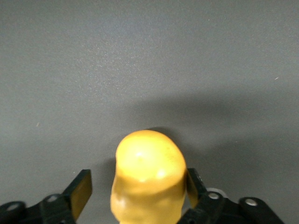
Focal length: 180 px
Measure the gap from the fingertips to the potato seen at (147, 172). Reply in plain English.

From the fingertips, the distance to the potato seen at (147, 172) comes to 42 millimetres.

